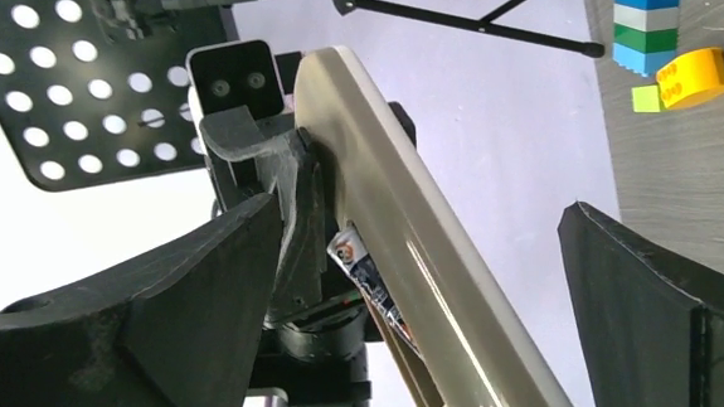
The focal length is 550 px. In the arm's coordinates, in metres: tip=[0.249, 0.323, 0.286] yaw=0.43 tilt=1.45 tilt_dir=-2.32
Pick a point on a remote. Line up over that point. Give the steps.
Remote: at (436, 275)
Going straight down, the gripper lands at: (420, 213)
Gap right in the picture ≈ 0.019 m
Gap up in the picture ≈ 0.024 m, after correcting for the viewing angle (in raw pixels, the point is below the landing spot)
Picture right, in the arm's axes = (cos(yaw), sin(yaw)) = (cos(0.43), sin(0.43)) = (0.909, 0.417)
Picture up, in the arm's axes = (-sin(yaw), cos(yaw)) = (-0.417, 0.909)
Move = gap right · picture right + gap up · picture up = 0.019 · (0.909, 0.417) + 0.024 · (-0.417, 0.909) = (0.007, 0.030) m
Goal = tip + move = (0.249, 0.323) + (0.007, 0.030) = (0.256, 0.353) m
Distance to move = √(0.007² + 0.030²) = 0.031 m
Lined up before moving (within 0.02 m)? 0.031 ≥ 0.02, so no
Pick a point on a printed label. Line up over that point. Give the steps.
Printed label: at (362, 270)
Going straight down, the gripper lands at: (420, 213)
Gap right in the picture ≈ 0.014 m, after correcting for the viewing angle (in raw pixels, the point is left of the landing spot)
Gap up in the picture ≈ 0.009 m, after correcting for the viewing angle (in raw pixels, the point is below the landing spot)
Picture right, in the arm's axes = (cos(yaw), sin(yaw)) = (cos(0.43), sin(0.43)) = (0.909, 0.417)
Picture up, in the arm's axes = (-sin(yaw), cos(yaw)) = (-0.417, 0.909)
Move = gap right · picture right + gap up · picture up = 0.014 · (0.909, 0.417) + 0.009 · (-0.417, 0.909) = (0.009, 0.014) m
Goal = tip + move = (0.249, 0.323) + (0.009, 0.014) = (0.258, 0.337) m
Distance to move = √(0.009² + 0.014²) = 0.017 m
Lined up before moving (within 0.02 m)? 0.017 < 0.02, so yes
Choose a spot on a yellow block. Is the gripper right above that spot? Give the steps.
Yellow block: at (695, 77)
Going straight down, the gripper lands at: (420, 213)
Gap right in the picture ≈ -0.123 m, after correcting for the viewing angle (in raw pixels, the point is right of the landing spot)
Gap up in the picture ≈ -0.235 m, after correcting for the viewing angle (in raw pixels, the point is above the landing spot)
Picture right, in the arm's axes = (cos(yaw), sin(yaw)) = (cos(0.43), sin(0.43)) = (0.909, 0.417)
Picture up, in the arm's axes = (-sin(yaw), cos(yaw)) = (-0.417, 0.909)
Move = gap right · picture right + gap up · picture up = -0.123 · (0.909, 0.417) + (-0.235) · (-0.417, 0.909) = (-0.014, -0.265) m
Goal = tip + move = (0.249, 0.323) + (-0.014, -0.265) = (0.235, 0.058) m
Distance to move = √((-0.014)² + (-0.265)²) = 0.265 m
Lined up (within 0.02 m)? 0.265 ≥ 0.02, so no
